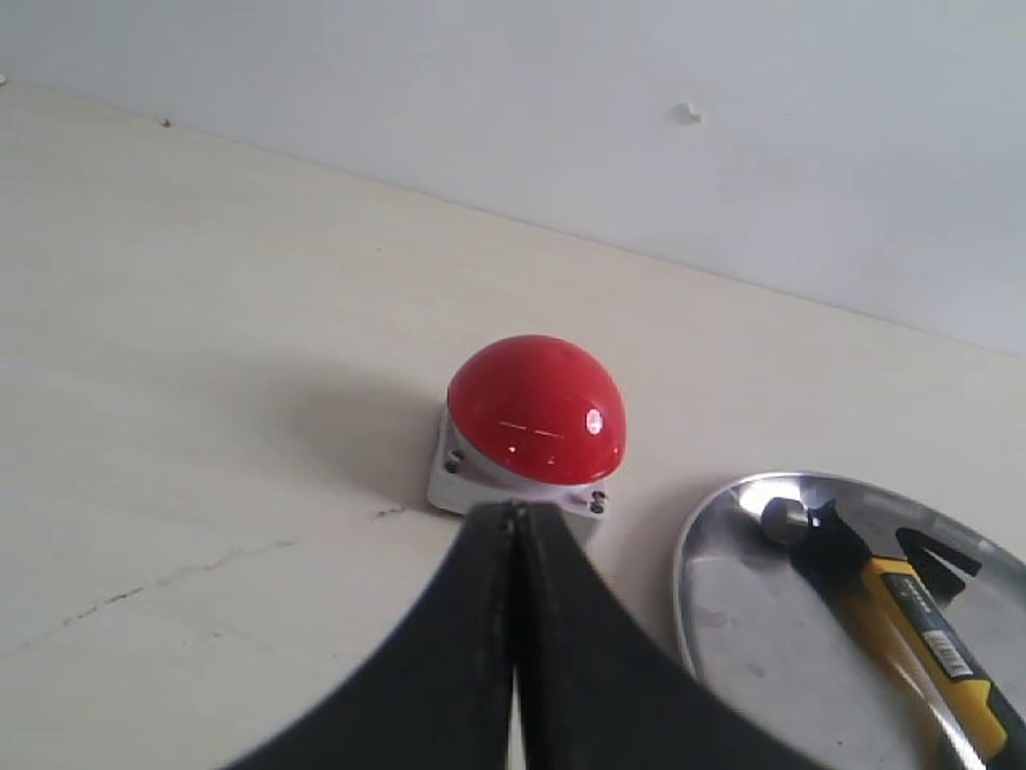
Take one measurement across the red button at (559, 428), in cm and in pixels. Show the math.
True size ≈ 8.7 cm
Endpoints: (441, 421), (625, 432)
Size in the image = √((625 - 441)² + (432 - 421)²) = 184 px
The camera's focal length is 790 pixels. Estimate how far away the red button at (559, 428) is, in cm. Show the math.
Distance = focal length × true size / size in the image = 790 × 8.7 / 184 = 37.4 cm
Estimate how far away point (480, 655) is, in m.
0.08
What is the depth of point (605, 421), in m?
0.36
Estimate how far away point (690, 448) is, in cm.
47.8
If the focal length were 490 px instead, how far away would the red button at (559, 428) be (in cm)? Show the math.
Distance = focal length × true size / size in the image = 490 × 8.7 / 184 = 23.2 cm
